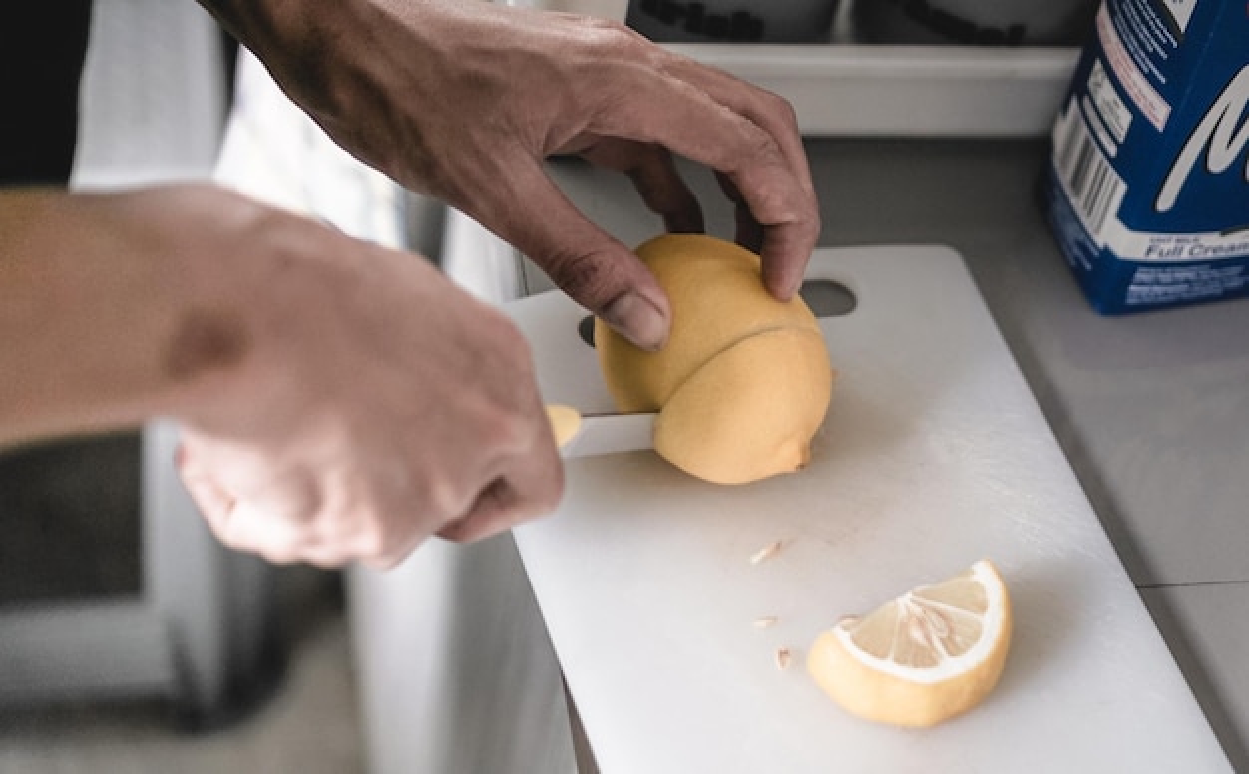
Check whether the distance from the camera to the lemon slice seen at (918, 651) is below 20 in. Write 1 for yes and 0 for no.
0
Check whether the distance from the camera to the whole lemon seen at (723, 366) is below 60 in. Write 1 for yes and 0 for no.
1
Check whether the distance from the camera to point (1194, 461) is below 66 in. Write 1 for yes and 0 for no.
1
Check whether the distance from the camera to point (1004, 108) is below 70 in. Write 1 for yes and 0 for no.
1
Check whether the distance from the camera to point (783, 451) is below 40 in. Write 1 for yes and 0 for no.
1
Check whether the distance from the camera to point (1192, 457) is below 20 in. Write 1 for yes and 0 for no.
0
